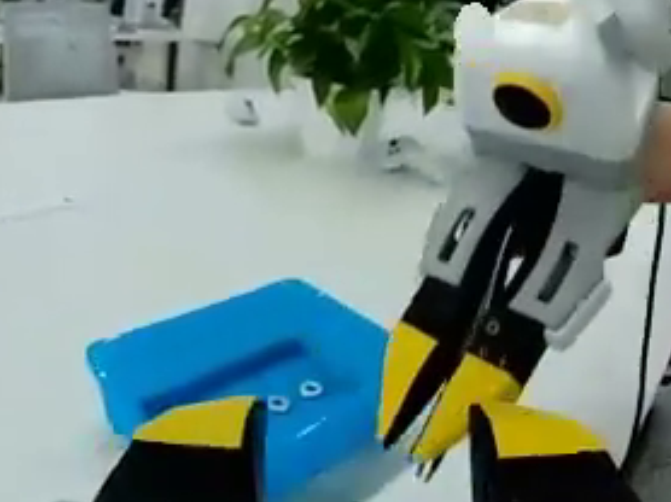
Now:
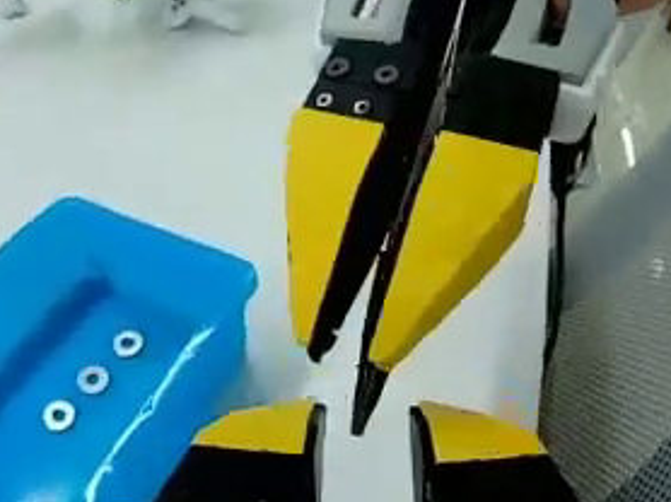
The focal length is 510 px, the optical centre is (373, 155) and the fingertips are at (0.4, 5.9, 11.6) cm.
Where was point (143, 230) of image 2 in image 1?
[351, 316]
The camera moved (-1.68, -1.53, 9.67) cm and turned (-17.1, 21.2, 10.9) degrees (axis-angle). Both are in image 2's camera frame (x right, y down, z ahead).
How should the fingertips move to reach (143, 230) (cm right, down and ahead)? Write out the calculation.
Match in image 1: (351, 316)
Lens distortion: noticeable, but triangulation still works here
Without the rotation = (351, 316) rotated by (17.1, -21.2, -10.9) degrees = (174, 184)
Disparity in y = 184 − 230 = -46 px
Pixels from centre = 184 − 155 = 29 px
Depth = (focal length × move down − pixels from centre × move ahead) / disparity = (510 × (-1.53) − 29 × 9.67) / (-46) = (-780.3 − 280.43) / (-46) = -1060.73 / (-46) = 23.1 cm
Right of the camera ≈ -11.3 cm
Down from the camera ≈ 3.7 cm
Offset = (right, down, depth) − fingertips = (-11.3, 3.7, 23.1) − (0.4, 5.9, 11.6) = (-11.7, -2.2, 11.5) cm
Would the fingertips close on that exact spot? no
